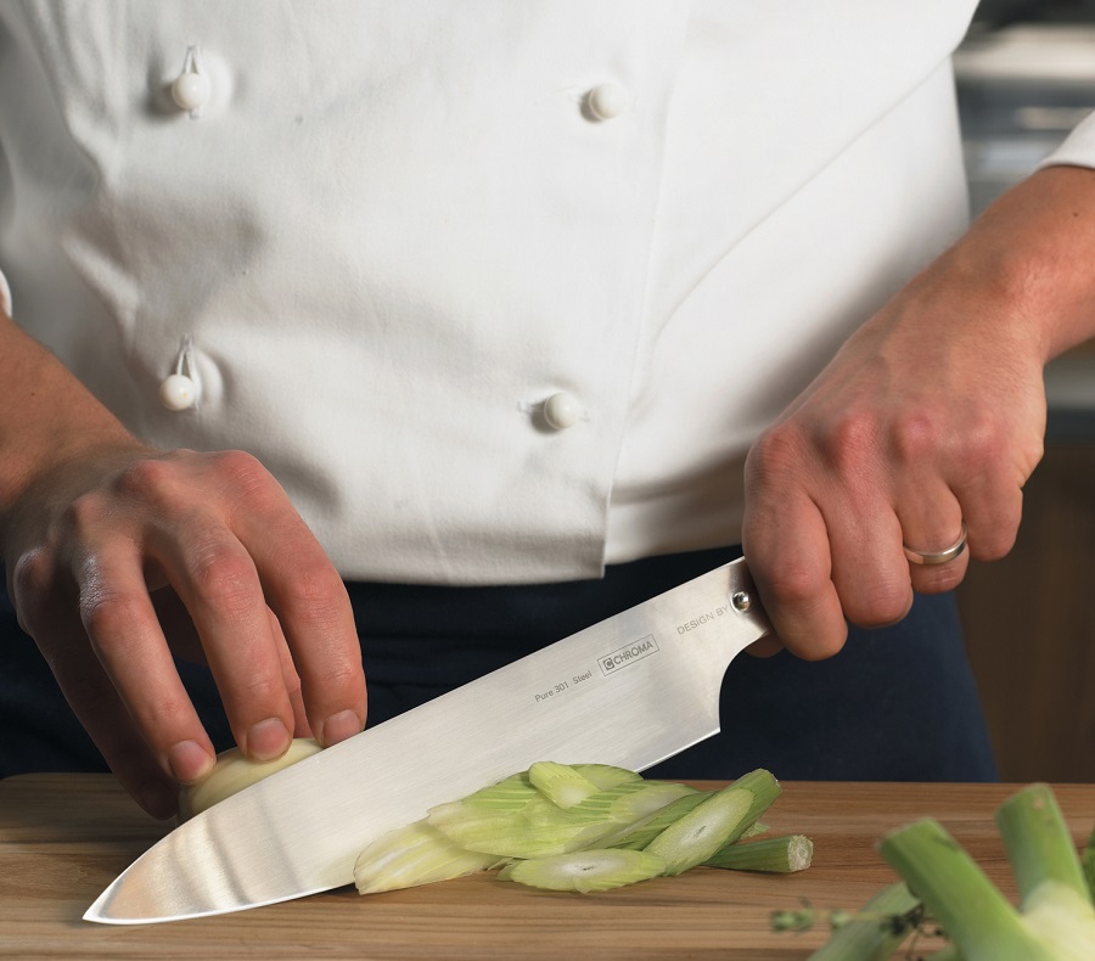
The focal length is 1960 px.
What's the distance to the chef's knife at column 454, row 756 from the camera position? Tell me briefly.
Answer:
About 24.3 inches.
